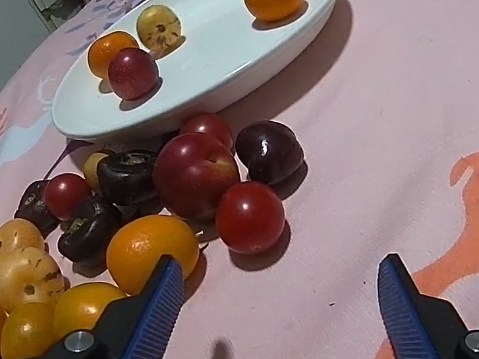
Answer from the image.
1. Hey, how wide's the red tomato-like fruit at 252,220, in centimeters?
about 2.8 cm
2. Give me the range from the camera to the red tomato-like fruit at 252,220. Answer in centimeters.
about 15.5 cm
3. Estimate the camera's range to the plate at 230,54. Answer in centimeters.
about 29.3 cm
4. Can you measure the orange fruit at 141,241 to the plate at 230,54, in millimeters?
about 178 mm
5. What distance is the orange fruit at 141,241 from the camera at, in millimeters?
about 155 mm
